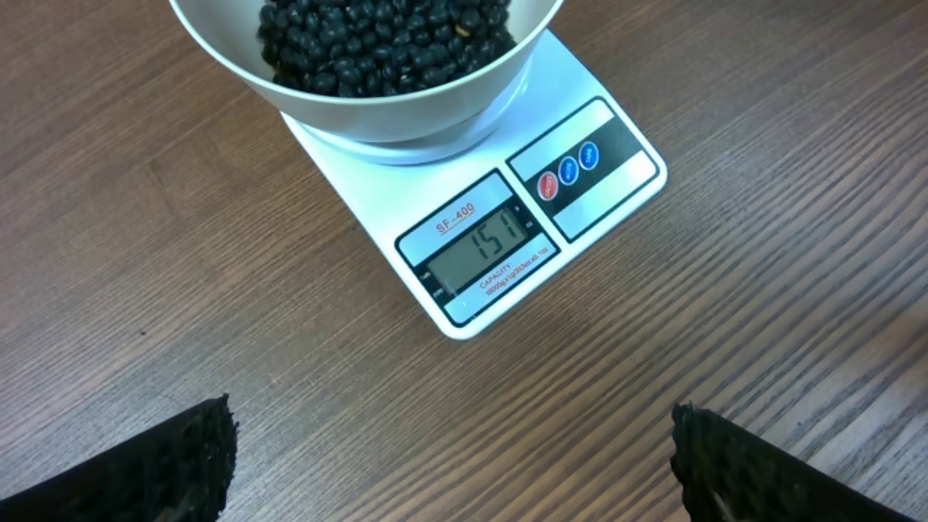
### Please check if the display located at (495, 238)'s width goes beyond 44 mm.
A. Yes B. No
B

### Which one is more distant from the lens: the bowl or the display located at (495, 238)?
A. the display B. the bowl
A

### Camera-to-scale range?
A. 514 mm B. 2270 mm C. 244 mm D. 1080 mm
C

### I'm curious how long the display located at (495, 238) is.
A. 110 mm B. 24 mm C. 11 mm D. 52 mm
D

